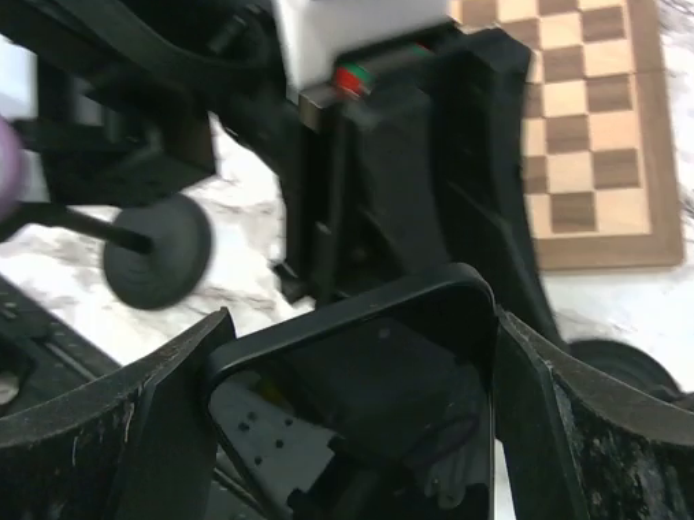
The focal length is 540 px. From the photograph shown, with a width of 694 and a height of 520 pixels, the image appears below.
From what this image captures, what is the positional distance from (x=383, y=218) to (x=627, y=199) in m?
0.279

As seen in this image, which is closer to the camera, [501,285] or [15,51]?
[501,285]

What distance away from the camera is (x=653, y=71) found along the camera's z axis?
1.211ft

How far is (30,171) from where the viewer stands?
0.229 m

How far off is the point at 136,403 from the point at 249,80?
133 mm

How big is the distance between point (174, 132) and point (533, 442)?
0.623 feet

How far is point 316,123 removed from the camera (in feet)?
0.477

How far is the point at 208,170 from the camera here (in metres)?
0.246

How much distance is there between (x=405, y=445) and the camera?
13.6 cm

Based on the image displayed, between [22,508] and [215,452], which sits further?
[215,452]

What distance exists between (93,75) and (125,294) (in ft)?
1.096

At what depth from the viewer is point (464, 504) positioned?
15.0cm

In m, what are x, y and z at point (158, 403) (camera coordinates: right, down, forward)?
(-0.035, 0.026, 0.101)

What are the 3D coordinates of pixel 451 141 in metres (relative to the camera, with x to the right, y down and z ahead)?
(0.035, -0.040, 0.177)

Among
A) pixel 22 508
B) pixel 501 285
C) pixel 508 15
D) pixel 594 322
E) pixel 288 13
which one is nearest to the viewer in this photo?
pixel 22 508

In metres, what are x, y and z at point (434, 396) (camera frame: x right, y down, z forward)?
(0.022, 0.033, 0.131)

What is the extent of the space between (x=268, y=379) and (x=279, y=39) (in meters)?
0.128

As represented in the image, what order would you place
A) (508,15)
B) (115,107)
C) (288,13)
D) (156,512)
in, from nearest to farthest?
1. (156,512)
2. (288,13)
3. (115,107)
4. (508,15)

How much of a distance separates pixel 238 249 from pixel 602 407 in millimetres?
426

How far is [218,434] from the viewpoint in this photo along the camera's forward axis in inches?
4.83

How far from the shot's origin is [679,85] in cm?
38.5

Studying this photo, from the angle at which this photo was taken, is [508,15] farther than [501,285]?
Yes

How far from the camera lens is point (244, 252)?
478 millimetres
